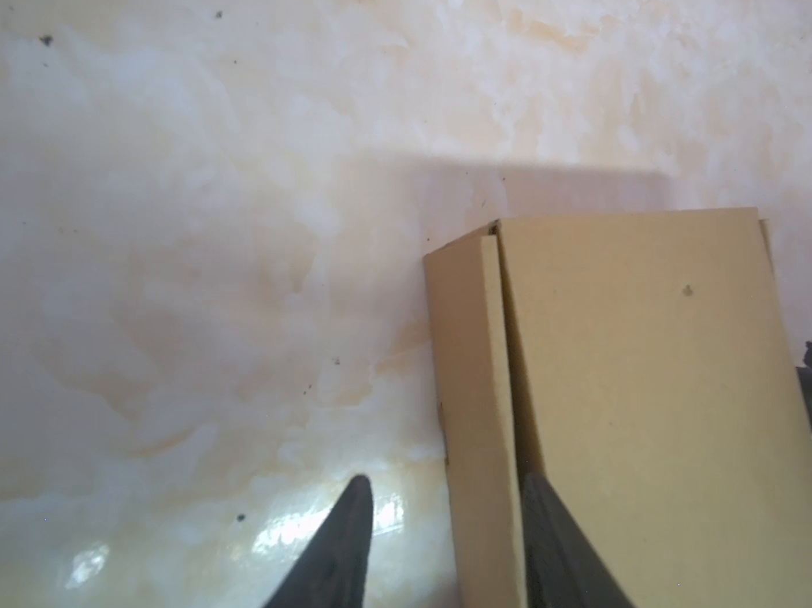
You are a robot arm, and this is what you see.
how much to nudge the hand left or right for the box at pixel (x=616, y=374)
Use meters.
Right by 0.058 meters.
Robot, how far forward along the gripper's pointing direction is the box at pixel (x=616, y=374) from your fingertips (meters)?
0.040 meters.
Tool frame: the box at pixel (x=616, y=374)'s up/down offset from the tool axis (meters)?
Up by 0.002 meters.
